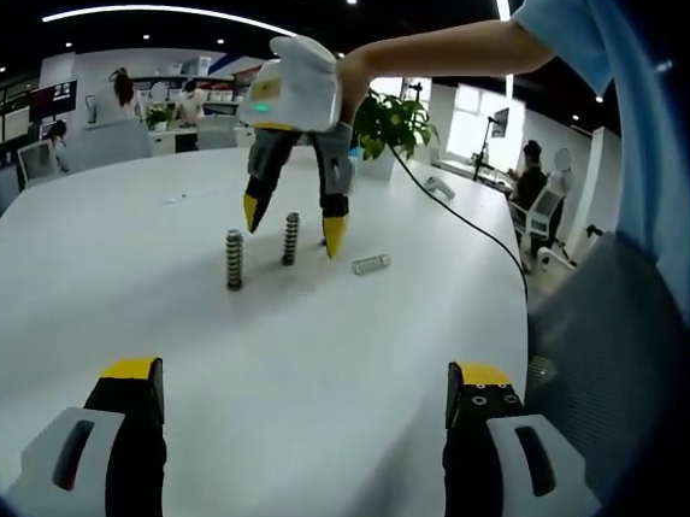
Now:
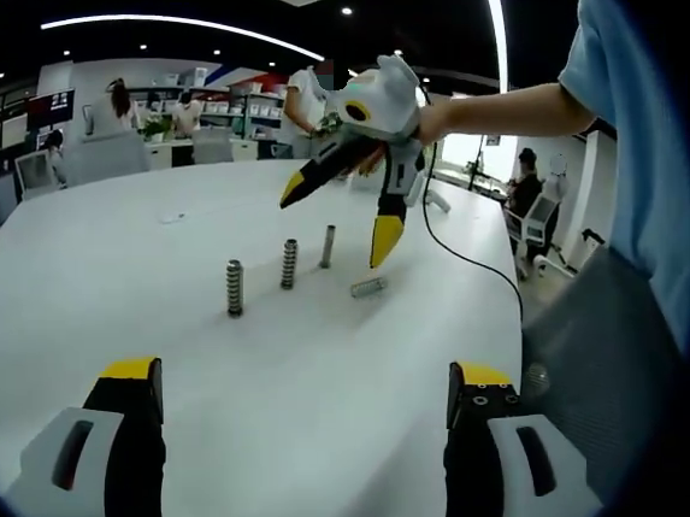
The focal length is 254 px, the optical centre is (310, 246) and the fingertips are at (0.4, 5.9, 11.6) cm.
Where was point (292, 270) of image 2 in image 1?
[293, 244]
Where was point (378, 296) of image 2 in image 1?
[382, 274]
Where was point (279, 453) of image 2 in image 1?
[278, 436]
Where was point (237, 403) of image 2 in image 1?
[236, 380]
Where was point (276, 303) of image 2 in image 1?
[277, 279]
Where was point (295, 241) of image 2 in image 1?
[297, 214]
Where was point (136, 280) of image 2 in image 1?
[137, 258]
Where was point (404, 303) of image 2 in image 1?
[407, 282]
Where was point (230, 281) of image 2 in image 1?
[230, 252]
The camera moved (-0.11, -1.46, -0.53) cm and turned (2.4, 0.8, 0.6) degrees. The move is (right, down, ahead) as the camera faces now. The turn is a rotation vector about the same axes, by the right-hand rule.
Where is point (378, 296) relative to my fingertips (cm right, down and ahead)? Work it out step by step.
Match in image 1: (382, 274)
Lens distortion: small
Corrected for the turn = (382, 274) rotated by (-2.4, -0.8, -0.6) degrees = (379, 284)
Shift in y = 284 − 296 = -12 px
Pixels from centre = 284 − 246 = 38 px
Depth = (focal length × move down − pixels from centre × move ahead) ÷ shift = (254 × (-1.46) − 38 × (-0.53)) ÷ (-12) = (-370.84 − (-20.14)) ÷ (-12) = -350.7 ÷ (-12) = 29.2 cm
Right of the camera ≈ 8.1 cm
Down from the camera ≈ 5.9 cm
Offset = (right, down, depth) − fingertips = (8.1, 5.9, 29.2) − (0.4, 5.9, 11.6) = (7.7, 0.0, 17.6) cm
Would closing now pinch that exact spot? no
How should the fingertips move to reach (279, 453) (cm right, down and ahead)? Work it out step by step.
Match in image 1: (278, 436)
Lens distortion: too large to triangulate
Depth ≈ 12.1 cm
Right of the camera ≈ -2.0 cm
Down from the camera ≈ 13.1 cm
Offset = (right, down, depth) − fingertips = (-2.0, 13.1, 12.1) − (0.4, 5.9, 11.6) = (-2.4, 7.2, 0.5) cm
Would closing now pinch that exact spot? no
